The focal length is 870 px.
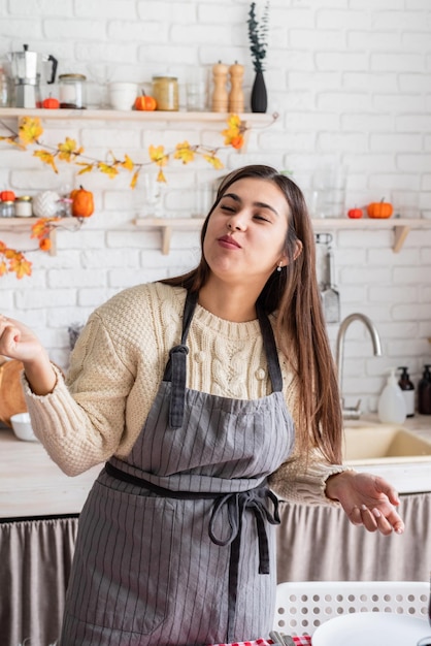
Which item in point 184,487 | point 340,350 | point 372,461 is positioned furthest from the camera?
point 340,350

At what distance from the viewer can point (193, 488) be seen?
5.41ft

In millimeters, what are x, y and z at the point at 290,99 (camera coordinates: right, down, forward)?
(276, -825, 3203)

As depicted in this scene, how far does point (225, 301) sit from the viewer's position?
1758 mm

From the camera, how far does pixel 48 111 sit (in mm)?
2861

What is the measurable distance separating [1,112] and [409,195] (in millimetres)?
1546

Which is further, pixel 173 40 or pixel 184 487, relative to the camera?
pixel 173 40

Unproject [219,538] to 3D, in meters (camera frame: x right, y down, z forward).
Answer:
(0.01, 0.41, 1.66)

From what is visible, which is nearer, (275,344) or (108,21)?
(275,344)

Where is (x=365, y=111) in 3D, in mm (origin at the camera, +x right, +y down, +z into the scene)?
(565, -794, 3264)

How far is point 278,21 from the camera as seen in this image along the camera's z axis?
10.3ft

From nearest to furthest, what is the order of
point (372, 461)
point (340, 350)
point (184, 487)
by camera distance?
point (184, 487) < point (372, 461) < point (340, 350)

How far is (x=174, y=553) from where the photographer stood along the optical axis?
1633 mm

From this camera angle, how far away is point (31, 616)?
2439mm

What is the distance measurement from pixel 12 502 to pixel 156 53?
1.63m

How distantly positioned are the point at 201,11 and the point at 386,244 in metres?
1.10

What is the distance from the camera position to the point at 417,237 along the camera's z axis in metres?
3.38

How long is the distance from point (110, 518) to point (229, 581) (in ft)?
0.85

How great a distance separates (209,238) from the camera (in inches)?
66.7

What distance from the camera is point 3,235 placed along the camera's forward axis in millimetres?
3041

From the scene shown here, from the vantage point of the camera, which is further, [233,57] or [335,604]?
[233,57]

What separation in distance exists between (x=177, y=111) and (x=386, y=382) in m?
1.31

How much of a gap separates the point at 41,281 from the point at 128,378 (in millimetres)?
1514
